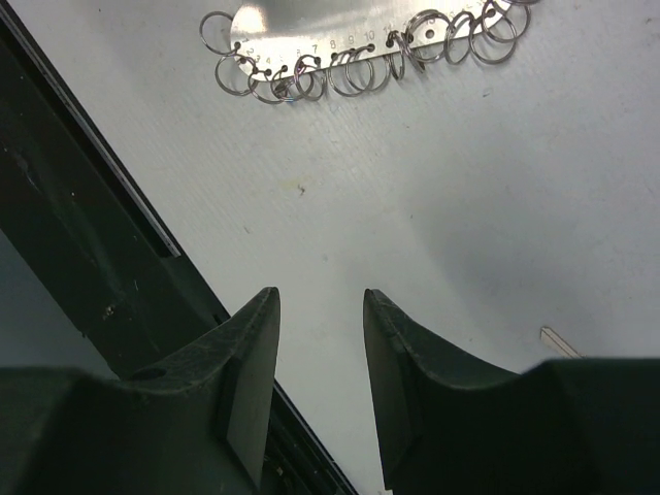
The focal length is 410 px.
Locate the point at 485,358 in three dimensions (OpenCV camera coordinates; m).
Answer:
(0.096, 0.068, 0.246)

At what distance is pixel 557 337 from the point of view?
8.94 inches

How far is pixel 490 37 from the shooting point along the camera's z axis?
19.2 cm

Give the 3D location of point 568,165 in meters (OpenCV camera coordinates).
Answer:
(0.119, -0.040, 0.199)

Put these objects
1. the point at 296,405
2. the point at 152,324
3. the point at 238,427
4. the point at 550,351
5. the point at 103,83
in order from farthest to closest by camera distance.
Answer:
1. the point at 152,324
2. the point at 296,405
3. the point at 103,83
4. the point at 550,351
5. the point at 238,427

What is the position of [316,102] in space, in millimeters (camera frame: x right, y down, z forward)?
(-7, -82, 231)

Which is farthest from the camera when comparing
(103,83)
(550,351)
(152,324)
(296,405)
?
(152,324)

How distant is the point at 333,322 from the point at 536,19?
0.202 metres

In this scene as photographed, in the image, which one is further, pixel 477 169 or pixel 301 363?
pixel 301 363

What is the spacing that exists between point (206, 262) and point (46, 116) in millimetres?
165

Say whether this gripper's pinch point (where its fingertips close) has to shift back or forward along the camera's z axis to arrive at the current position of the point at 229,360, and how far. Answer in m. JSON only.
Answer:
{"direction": "back", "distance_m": 0.068}

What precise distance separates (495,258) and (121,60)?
266 millimetres

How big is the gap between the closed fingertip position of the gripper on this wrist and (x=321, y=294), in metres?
0.122

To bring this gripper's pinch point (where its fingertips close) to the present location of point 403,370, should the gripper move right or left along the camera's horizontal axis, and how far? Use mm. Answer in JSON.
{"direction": "right", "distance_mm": 17}

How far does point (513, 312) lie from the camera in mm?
231

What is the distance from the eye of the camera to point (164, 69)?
0.256 meters

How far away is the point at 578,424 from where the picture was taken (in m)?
0.031

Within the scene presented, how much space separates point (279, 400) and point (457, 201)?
0.203 m

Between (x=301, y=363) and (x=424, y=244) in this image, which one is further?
(x=301, y=363)

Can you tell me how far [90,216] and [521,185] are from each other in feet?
1.009

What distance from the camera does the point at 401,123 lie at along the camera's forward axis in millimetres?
219

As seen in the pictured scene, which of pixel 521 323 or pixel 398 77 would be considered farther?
pixel 521 323

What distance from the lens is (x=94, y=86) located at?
0.911 ft

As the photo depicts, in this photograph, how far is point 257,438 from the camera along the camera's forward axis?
10.2cm

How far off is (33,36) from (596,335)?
0.408 m

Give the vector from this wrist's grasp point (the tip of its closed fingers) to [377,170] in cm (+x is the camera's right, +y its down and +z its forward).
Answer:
(3.1, -6.2, 8.2)

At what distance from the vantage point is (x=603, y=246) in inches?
8.08
